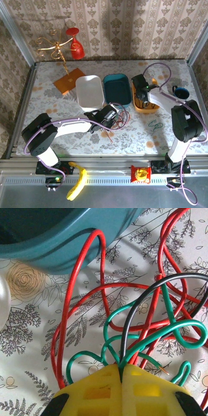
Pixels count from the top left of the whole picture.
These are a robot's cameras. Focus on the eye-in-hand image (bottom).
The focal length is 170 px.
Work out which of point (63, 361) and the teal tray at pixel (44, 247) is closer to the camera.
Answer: the teal tray at pixel (44, 247)
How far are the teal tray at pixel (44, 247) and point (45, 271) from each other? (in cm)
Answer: 5.0 cm
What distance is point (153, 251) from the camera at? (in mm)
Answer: 139 mm
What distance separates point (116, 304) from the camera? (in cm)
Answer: 14.0 cm
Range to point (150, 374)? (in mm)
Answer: 77 mm
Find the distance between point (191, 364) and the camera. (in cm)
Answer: 12.1 cm
